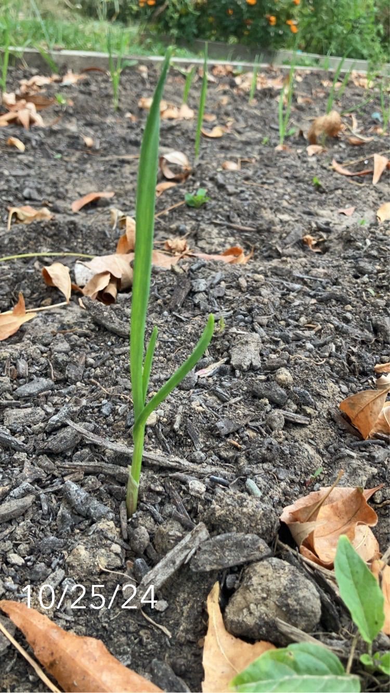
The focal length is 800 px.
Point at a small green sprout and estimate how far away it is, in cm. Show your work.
Position in the image: (143, 294)
Edge pixels: (130, 512), (168, 49)
Apparent span = sqrt((168 - 130)^2 + (512 - 49)^2) = 465 px
Actual span: about 15.2 cm
Distance from the camera = focal length * actual span / apparent span = 800 * 15.2 / 465 = 26.2 cm
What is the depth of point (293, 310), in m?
0.439
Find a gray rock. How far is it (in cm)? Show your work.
Position in the image: (272, 602)
Edge pixels: (225, 615), (315, 589)
Apparent span = sqrt((315 - 225)^2 + (615 - 589)^2) = 94 px
Actual span: about 3.2 cm
Distance from the camera = focal length * actual span / apparent span = 800 * 3.2 / 94 = 27.2 cm
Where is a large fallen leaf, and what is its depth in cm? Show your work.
Position in the image: (332, 522)
Edge pixels: (281, 521), (377, 521)
Apparent span = 377 - 281 = 96 px
Actual span: about 3.7 cm
Distance from the camera = focal length * actual span / apparent span = 800 * 3.7 / 96 = 30.8 cm
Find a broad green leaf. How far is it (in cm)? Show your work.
Position in the image: (359, 589)
Edge pixels: (340, 537), (375, 637)
Apparent span = sqrt((375 - 340)^2 + (637 - 537)^2) = 106 px
Actual span: about 3.4 cm
Distance from the camera = focal length * actual span / apparent span = 800 * 3.4 / 106 = 25.7 cm
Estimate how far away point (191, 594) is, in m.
0.289
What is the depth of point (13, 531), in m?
0.310
